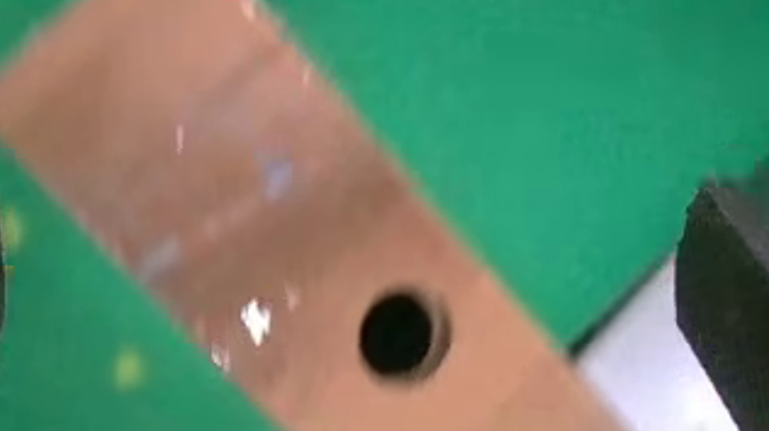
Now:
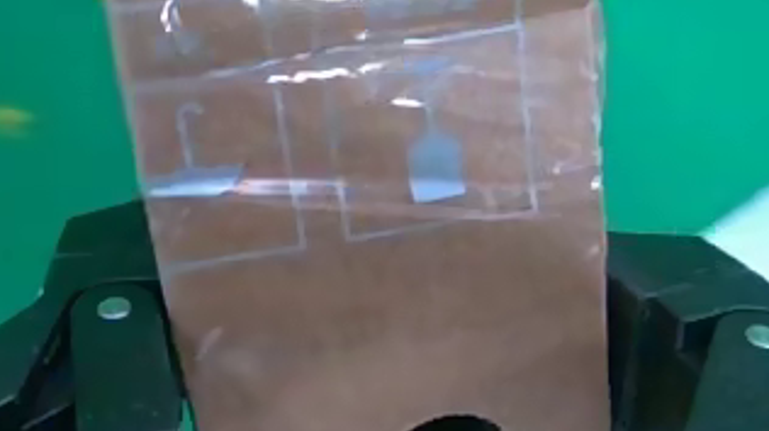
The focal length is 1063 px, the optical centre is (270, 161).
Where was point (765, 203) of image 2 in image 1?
[614, 337]
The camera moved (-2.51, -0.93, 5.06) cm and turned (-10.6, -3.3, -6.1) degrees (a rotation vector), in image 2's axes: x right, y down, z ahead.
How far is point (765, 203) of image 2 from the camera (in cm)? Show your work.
Match in image 1: (614, 337)
Lens distortion: small
Without the rotation = (614, 337) rotated by (10.6, 3.3, 6.1) degrees = (666, 179)
Parallax in x = 666 - 765 = -99 px
Pixels from centre = 666 - 270 = 396 px
Depth = (focal length × move right - pixels from centre × move ahead) / parallax = (1063 × (-2.51) - 396 × 5.06) / (-99) = (-2668.13 - 2003.76) / (-99) = -4671.89 / (-99) = 47.2 cm
